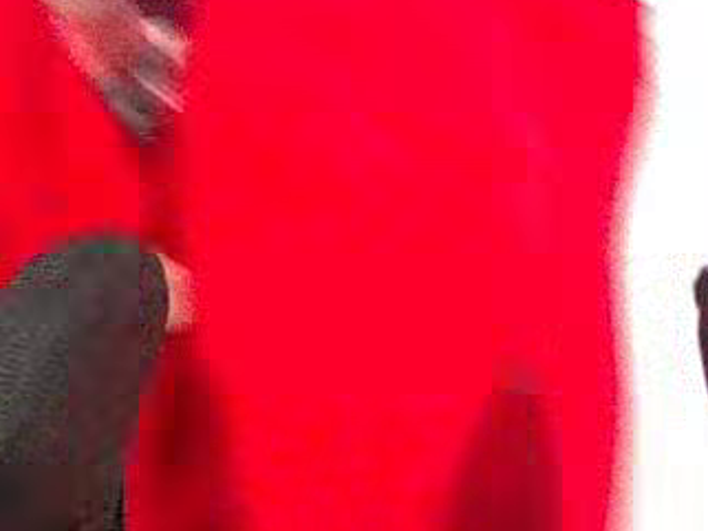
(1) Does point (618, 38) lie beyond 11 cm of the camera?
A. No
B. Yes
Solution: B.
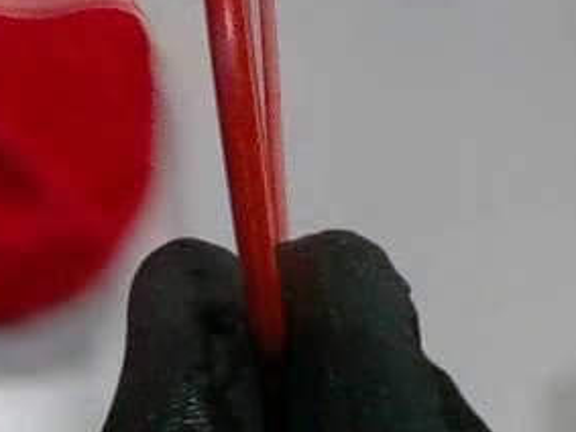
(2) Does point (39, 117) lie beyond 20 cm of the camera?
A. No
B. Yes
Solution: B.
